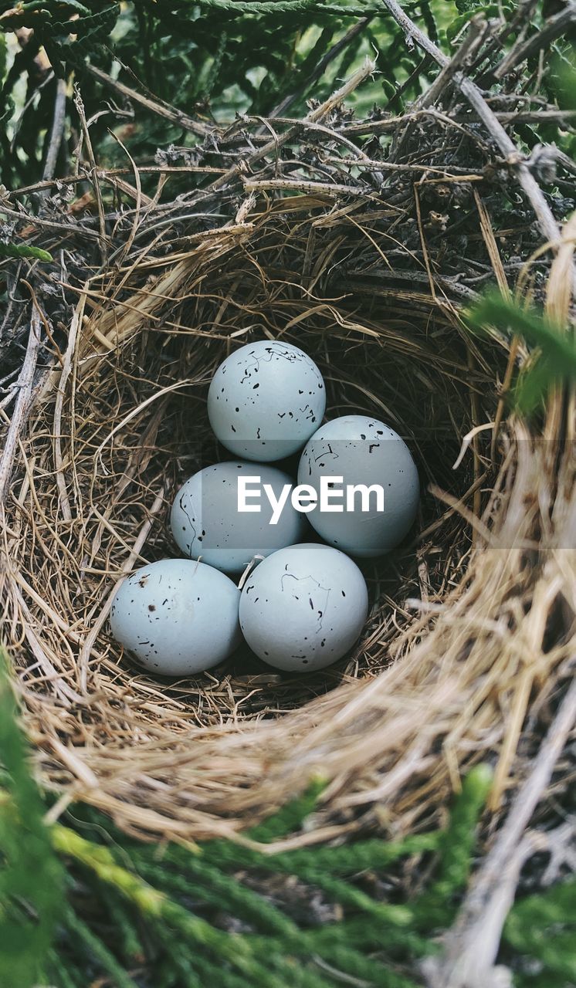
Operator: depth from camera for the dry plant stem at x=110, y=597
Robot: 15.1 cm
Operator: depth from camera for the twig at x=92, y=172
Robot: 14.8 cm
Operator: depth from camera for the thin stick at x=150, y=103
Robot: 15.8 cm
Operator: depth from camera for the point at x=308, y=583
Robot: 14.0 cm
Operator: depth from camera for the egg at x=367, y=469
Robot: 14.6 cm
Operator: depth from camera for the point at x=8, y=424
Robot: 14.5 cm
